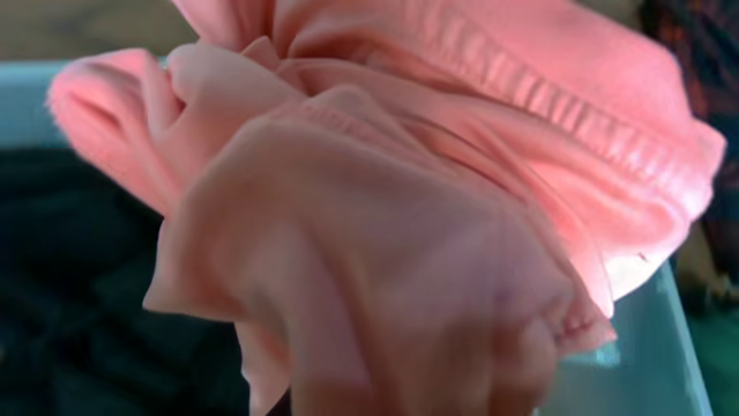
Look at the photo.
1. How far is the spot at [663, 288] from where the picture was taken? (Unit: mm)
190 millimetres
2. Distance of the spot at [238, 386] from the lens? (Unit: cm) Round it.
20 centimetres
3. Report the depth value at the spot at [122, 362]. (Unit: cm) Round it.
19 centimetres
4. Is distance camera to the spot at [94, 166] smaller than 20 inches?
Yes
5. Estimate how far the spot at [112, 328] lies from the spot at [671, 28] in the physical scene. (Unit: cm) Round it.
53 centimetres
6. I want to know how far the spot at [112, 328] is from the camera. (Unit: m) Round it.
0.19 metres
